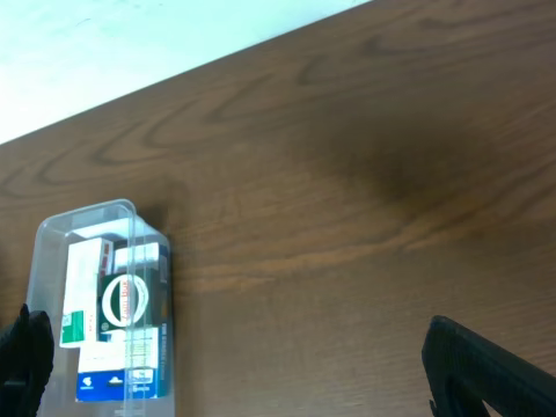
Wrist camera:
Which way should the end effector shift to line up with the container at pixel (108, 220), left or right?
Answer: left
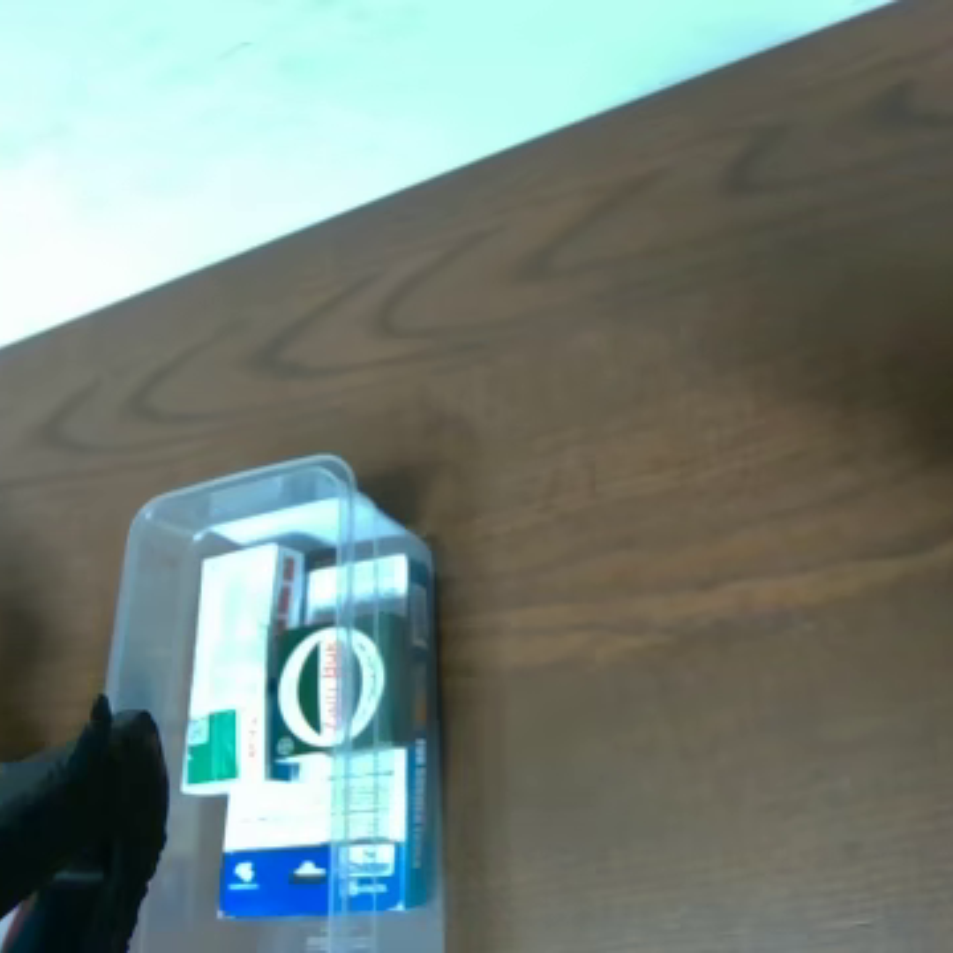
Which way should the end effector shift to line up with the container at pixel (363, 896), left or right?
Answer: left
